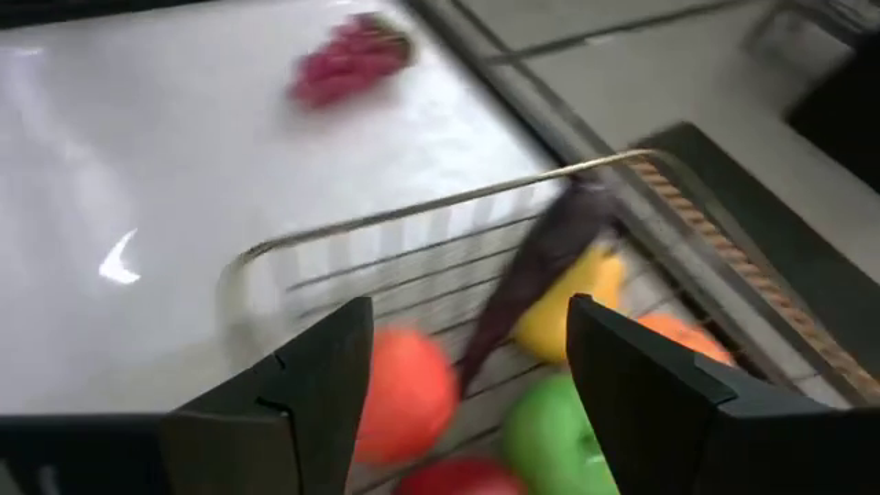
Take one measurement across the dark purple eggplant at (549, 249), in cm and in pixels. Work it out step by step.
Physical size ≈ 12.8 cm
Edge pixels: (466, 347), (603, 186)
Size in pixels = √((603 - 466)² + (347 - 186)²) = 211 px
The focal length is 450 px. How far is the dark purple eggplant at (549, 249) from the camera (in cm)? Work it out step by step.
Depth = focal length × physical size / size in pixels = 450 × 12.8 / 211 = 27.3 cm
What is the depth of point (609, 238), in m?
0.411
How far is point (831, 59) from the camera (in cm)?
244.3
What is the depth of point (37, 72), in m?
0.390
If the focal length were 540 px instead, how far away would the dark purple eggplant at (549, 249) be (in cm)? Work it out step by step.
Depth = focal length × physical size / size in pixels = 540 × 12.8 / 211 = 32.8 cm
